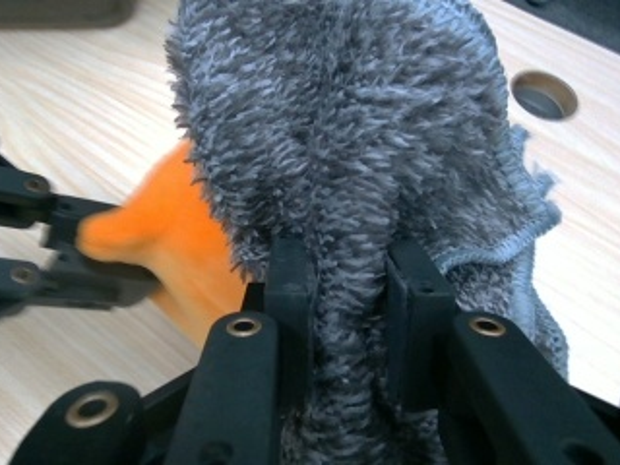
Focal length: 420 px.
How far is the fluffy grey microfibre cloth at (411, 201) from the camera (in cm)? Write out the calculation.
Actual span ~ 6.7 cm
Edges: (235, 256), (524, 167)
Apparent span = sqrt((524 - 235)**2 + (256 - 167)**2) = 302 px
Depth = focal length * actual span / apparent span = 420 * 6.7 / 302 = 9.3 cm
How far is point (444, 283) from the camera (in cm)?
7.6
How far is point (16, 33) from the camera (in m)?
0.301
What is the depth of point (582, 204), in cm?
26.6
